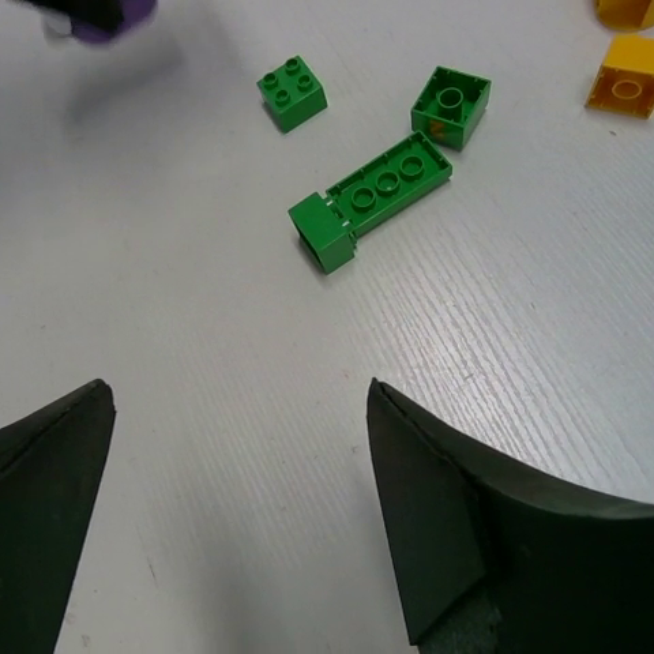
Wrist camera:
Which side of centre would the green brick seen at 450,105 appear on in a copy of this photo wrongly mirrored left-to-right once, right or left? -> left
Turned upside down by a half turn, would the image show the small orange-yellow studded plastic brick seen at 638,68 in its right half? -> no
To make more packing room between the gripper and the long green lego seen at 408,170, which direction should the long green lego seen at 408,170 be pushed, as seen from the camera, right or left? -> right
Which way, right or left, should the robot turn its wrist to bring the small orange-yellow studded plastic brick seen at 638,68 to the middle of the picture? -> right
